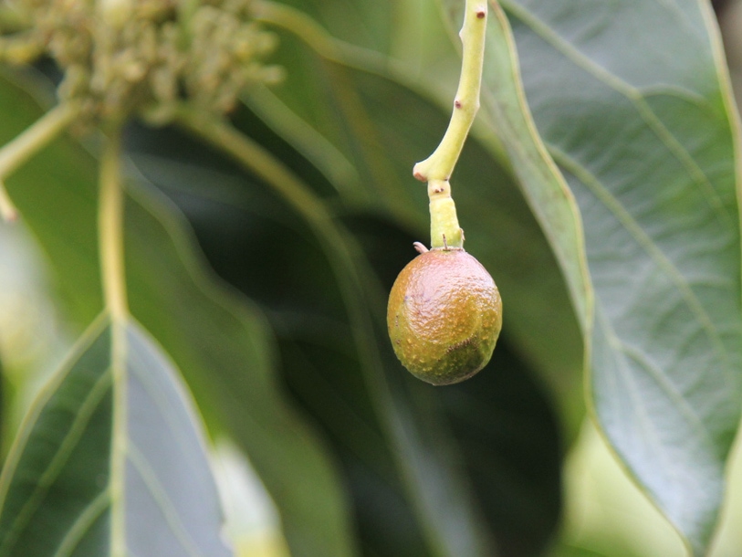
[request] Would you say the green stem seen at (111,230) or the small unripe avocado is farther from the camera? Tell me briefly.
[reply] The green stem sits farther back.
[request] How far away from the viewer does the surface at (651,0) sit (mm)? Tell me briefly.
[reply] Around 283 mm.
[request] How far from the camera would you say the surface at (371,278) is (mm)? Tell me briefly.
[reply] I'd say 382 mm.
